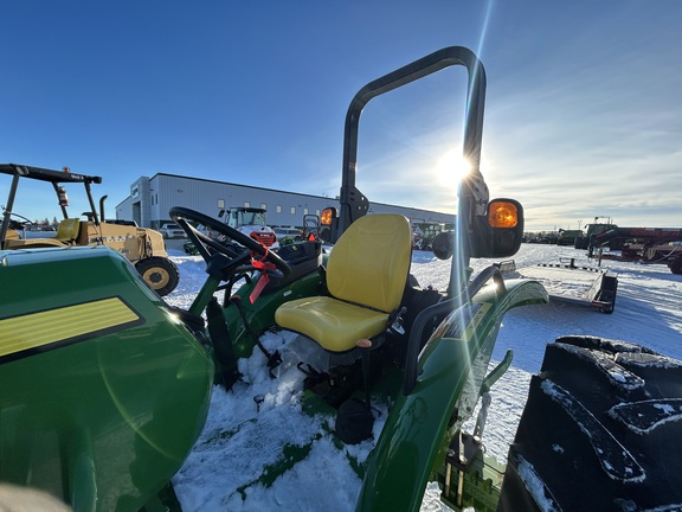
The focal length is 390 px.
The seat cushion at x=330, y=321 appears at a camera distance of 137.2 cm.
The point at x=657, y=378 appears at a camera distance of 99.4 cm.
The black steering wheel at x=229, y=234 appears at a camera distance of 126.7 cm.
The point at x=584, y=388 appears at a camera distance of 99.6 cm.
The point at x=676, y=389 appears at a camera distance of 97.9 cm.
